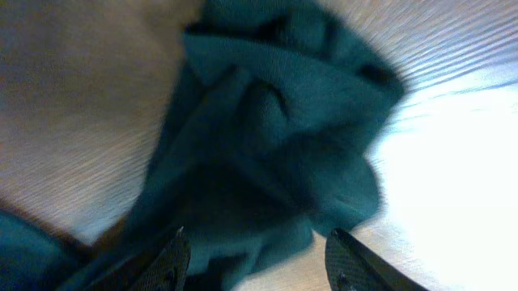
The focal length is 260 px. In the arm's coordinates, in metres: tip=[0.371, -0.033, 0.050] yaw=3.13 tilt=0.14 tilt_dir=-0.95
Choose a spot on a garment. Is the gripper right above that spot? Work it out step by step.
Garment: pixel (260, 178)
Where the gripper would land: (265, 176)
Error right in the picture ≈ -0.003 m
Error up in the picture ≈ -0.002 m
Picture right, in the arm's axes = (cos(yaw), sin(yaw)) = (cos(3.13), sin(3.13)) = (-1.000, 0.012)
Picture up, in the arm's axes = (-sin(yaw), cos(yaw)) = (-0.012, -1.000)
Move = error right × picture right + error up × picture up = -0.003 × (-1.000, 0.012) + (-0.002) × (-0.012, -1.000) = (0.003, 0.002) m
Goal = tip + move = (0.371, -0.033) + (0.003, 0.002) = (0.374, -0.031) m
Distance to move = √(0.003² + 0.002²) = 0.004 m
Lined up (within 0.02 m)? 0.004 < 0.02, so yes
